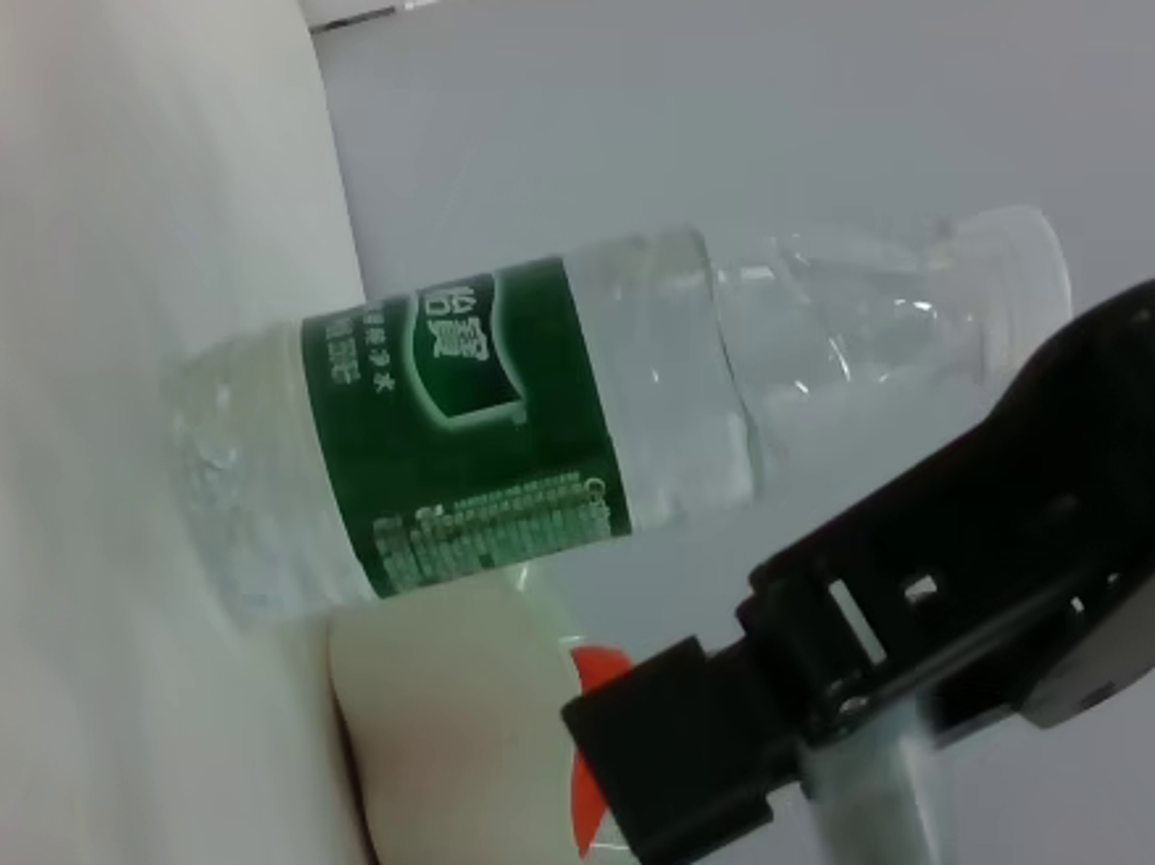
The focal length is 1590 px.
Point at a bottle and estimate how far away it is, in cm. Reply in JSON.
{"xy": [606, 393], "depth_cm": 30.4}
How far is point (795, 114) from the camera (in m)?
0.785
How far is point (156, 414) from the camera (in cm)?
30.1
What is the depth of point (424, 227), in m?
0.782
